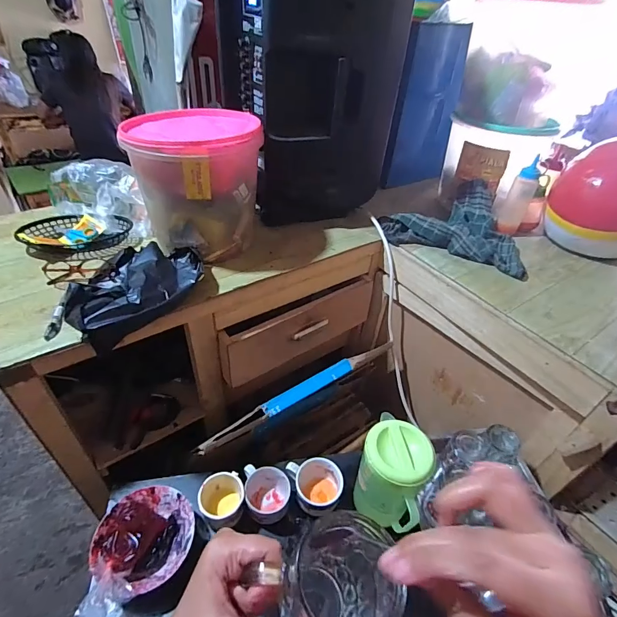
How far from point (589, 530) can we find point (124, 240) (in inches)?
44.98

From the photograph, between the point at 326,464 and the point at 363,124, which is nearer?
the point at 326,464

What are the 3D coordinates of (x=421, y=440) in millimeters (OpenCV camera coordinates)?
(184, 215, 597)

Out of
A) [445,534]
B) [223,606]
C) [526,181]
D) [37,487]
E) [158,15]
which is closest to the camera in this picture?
[445,534]

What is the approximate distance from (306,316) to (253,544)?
58.1 cm

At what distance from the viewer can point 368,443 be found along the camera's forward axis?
59.5cm

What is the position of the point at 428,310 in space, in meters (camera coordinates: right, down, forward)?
(0.277, 0.006, 0.852)

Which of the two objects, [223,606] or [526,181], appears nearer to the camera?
[223,606]

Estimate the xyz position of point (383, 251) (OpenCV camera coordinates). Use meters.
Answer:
(0.186, -0.142, 0.907)

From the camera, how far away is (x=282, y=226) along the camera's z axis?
92.3 centimetres

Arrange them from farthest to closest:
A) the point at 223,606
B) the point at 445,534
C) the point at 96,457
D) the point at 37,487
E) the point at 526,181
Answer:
the point at 37,487 > the point at 526,181 > the point at 96,457 > the point at 223,606 > the point at 445,534

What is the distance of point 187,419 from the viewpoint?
868 mm

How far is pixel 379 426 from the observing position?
0.616 meters

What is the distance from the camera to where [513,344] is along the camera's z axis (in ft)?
2.297

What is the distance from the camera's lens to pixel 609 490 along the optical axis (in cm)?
69.8

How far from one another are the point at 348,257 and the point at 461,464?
0.482m

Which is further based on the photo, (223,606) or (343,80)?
(343,80)

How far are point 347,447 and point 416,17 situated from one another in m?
1.125

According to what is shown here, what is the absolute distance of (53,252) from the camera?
2.554 ft

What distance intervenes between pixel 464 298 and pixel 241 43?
707 millimetres

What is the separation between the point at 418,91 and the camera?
114.9 cm

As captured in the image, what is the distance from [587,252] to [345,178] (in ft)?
1.953

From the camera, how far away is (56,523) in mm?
1319
